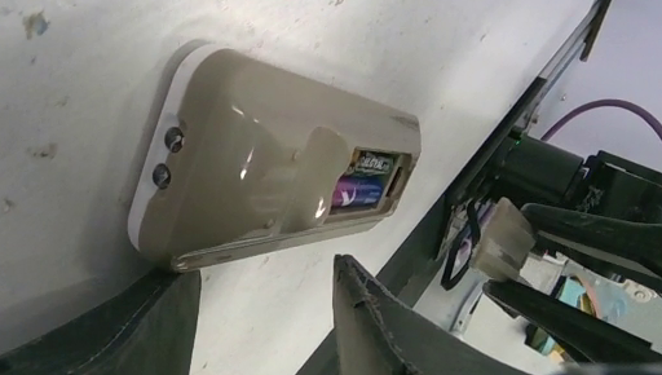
What's the depth to the spot at pixel x=353, y=283?
A) 11.5 cm
B) 5.7 cm

A

Tell me the distance from the camera to the spot at pixel x=216, y=327.
A) 12.9 cm
B) 18.1 cm
C) 25.4 cm
D) 9.2 cm

B

please estimate depth for the spot at pixel x=39, y=325
A) 11.1 cm
B) 7.7 cm

A

